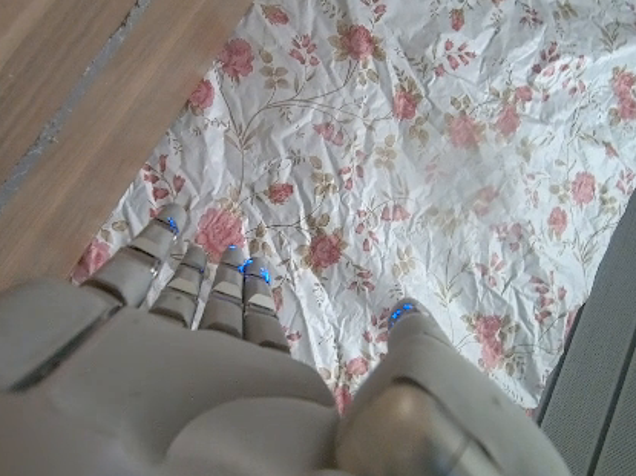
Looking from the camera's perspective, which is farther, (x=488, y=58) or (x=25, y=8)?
(x=488, y=58)

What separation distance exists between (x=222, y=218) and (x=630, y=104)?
0.82 meters

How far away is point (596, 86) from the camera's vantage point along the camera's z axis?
29.33 inches

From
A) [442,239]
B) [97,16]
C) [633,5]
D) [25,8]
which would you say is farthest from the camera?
[633,5]

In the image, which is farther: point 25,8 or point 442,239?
point 442,239

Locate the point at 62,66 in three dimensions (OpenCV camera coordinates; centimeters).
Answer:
(-16.6, -10.3, 20.5)

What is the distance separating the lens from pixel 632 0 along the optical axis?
81.7 cm

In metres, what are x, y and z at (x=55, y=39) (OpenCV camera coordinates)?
(-0.156, -0.110, 0.188)

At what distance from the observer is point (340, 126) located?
1.929 feet

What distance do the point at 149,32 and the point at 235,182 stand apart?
10.49 inches

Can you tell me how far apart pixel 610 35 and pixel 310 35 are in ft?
2.01

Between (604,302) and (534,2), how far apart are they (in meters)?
0.63

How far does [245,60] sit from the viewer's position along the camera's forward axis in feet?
1.83

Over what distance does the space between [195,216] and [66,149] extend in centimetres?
25.3

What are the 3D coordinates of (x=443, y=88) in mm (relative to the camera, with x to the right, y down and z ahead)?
(217, -245, 648)

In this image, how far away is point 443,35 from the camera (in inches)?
25.75

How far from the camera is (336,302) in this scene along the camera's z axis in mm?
558

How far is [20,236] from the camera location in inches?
10.31

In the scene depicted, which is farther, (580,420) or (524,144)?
(580,420)

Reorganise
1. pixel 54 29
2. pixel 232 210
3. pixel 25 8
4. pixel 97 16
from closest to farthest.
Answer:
pixel 25 8 < pixel 54 29 < pixel 97 16 < pixel 232 210

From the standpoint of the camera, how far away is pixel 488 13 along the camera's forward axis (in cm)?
68.4

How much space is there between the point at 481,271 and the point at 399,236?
0.564ft

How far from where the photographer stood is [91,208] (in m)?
0.38
